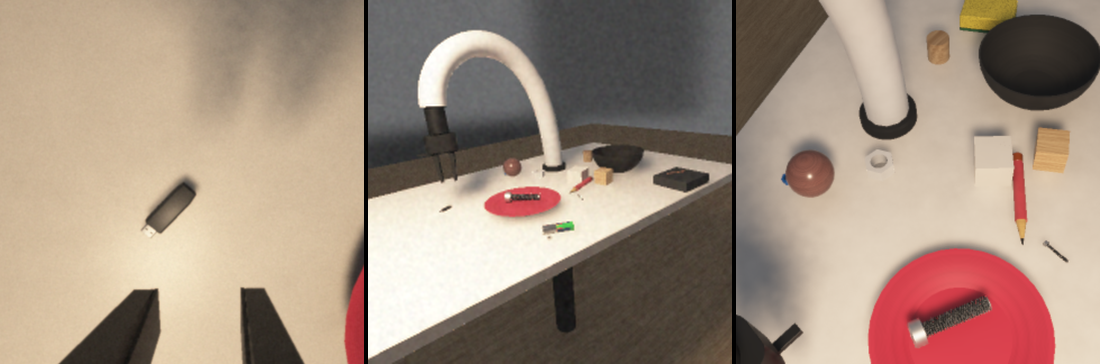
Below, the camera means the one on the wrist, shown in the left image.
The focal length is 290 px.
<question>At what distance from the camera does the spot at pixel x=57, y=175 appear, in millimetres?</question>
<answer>185mm</answer>
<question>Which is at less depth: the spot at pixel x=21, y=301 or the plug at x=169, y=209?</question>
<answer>the plug at x=169, y=209</answer>
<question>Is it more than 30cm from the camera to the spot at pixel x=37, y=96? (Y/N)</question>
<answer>N</answer>
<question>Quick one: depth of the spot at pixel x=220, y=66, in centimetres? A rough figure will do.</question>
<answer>15cm</answer>
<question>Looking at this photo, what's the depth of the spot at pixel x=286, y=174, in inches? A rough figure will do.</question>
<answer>7in</answer>
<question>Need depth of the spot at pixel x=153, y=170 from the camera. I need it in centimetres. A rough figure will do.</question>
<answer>18cm</answer>
